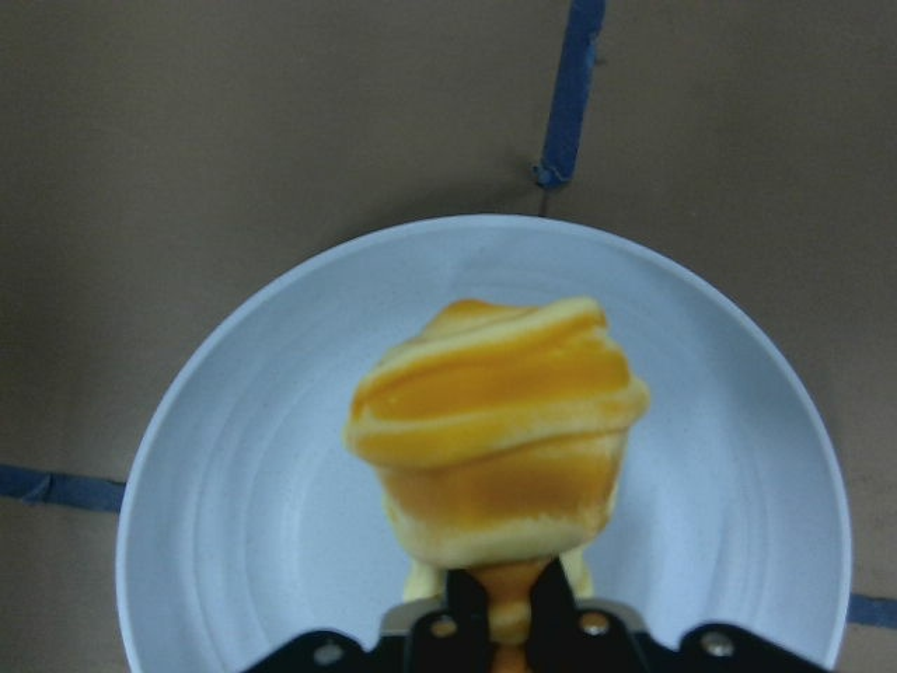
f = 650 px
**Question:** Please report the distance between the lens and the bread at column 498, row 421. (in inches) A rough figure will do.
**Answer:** 5

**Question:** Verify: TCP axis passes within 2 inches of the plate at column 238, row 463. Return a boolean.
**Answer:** false

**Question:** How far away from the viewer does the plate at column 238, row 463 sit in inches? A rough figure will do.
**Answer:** 7

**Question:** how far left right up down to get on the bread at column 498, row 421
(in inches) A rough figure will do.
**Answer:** 0 left, 2 up

